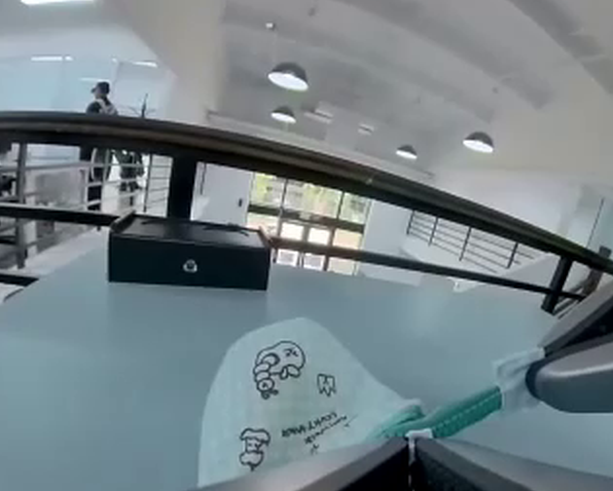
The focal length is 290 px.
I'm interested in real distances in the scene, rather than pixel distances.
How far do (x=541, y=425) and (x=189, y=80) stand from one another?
5.891m

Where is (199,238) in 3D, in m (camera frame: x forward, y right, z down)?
(0.478, -0.166, -0.012)

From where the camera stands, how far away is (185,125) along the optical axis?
687 mm

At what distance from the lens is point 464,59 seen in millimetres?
3903

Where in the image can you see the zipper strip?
[468, 410]

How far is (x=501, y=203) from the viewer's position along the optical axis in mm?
5018

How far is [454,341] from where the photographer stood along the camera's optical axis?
0.413 metres

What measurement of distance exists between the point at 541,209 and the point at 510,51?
2834mm

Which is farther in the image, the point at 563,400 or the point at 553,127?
the point at 553,127

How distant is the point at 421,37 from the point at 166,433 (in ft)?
16.962

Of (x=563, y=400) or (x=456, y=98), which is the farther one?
(x=456, y=98)

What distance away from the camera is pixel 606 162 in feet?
10.186

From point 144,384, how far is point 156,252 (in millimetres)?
238

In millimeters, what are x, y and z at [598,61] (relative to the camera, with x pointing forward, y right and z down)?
(2469, 3609, -2813)

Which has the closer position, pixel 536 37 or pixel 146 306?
pixel 146 306

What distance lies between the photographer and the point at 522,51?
10.505 feet

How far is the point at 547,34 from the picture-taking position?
2.646 meters

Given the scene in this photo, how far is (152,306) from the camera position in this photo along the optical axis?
0.390m

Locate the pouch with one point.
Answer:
(290, 392)
